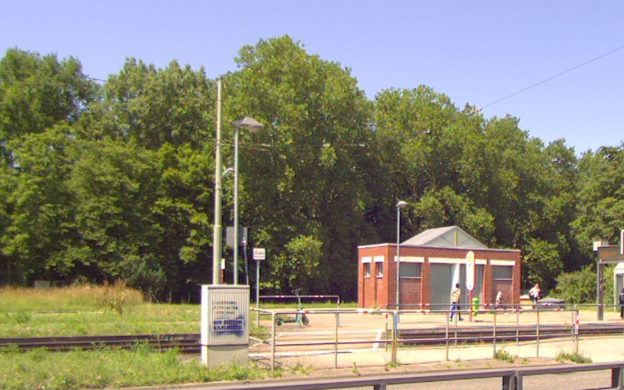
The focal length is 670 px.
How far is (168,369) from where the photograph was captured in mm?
10688

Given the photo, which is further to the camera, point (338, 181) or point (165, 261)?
point (338, 181)

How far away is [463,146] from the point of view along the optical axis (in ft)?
229

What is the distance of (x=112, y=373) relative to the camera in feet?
33.9

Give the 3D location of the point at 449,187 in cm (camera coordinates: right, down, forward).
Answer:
(1404, -80, 6739)

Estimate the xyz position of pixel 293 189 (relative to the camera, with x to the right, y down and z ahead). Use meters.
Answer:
(-1.41, -0.43, 56.18)

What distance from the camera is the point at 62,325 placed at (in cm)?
1905

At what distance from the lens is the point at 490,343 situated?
15.8 meters

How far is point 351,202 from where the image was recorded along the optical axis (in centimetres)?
5876

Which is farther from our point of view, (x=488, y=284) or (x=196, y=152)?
(x=196, y=152)

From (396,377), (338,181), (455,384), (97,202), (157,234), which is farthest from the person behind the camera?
(338,181)

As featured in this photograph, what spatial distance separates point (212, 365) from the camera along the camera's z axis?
11.2 meters

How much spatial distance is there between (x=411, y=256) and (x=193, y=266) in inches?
988

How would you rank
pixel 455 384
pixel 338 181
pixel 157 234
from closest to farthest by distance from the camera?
pixel 455 384 < pixel 157 234 < pixel 338 181

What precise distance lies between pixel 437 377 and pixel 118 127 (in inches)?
2103

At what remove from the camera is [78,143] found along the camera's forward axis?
6054 cm

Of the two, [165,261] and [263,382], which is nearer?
[263,382]

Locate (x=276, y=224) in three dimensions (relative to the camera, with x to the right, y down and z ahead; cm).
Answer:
(-276, 232, 5434)

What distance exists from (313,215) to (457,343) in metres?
45.9

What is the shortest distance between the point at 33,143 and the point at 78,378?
55094 millimetres

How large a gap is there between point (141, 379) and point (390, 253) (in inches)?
903

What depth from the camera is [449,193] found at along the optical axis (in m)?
67.2

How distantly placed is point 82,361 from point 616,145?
215 ft
